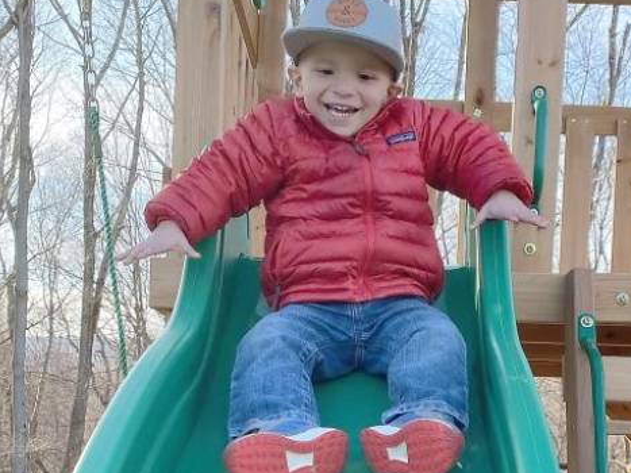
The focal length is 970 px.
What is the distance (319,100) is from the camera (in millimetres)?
2465

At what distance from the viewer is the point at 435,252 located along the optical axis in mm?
2474

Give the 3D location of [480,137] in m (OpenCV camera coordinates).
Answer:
(0.42, -0.26, 2.49)

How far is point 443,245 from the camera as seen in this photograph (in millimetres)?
12785

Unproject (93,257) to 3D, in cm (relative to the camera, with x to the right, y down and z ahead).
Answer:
(-311, 30, 1395)

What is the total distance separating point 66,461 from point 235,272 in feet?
40.2

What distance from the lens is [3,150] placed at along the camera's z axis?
44.7ft

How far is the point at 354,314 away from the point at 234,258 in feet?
1.66

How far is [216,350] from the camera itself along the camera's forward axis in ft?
7.95

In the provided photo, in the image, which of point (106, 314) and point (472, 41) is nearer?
point (472, 41)

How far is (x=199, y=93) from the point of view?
8.78 feet

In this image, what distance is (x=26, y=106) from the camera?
531 inches

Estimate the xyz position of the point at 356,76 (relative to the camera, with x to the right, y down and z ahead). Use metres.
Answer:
(0.10, -0.40, 2.45)

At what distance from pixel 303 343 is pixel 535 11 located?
120 centimetres

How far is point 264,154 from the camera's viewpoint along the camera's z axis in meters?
2.47

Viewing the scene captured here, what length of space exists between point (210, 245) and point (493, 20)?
278cm

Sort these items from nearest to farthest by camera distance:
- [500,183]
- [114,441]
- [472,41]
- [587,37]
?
1. [114,441]
2. [500,183]
3. [472,41]
4. [587,37]

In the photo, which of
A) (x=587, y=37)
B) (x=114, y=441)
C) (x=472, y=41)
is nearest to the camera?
(x=114, y=441)

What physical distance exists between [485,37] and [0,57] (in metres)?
10.6

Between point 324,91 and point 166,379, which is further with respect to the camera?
point 324,91

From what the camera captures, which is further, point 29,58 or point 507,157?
point 29,58

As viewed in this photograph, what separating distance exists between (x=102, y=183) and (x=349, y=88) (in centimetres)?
127

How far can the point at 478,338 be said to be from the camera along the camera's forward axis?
94.2 inches
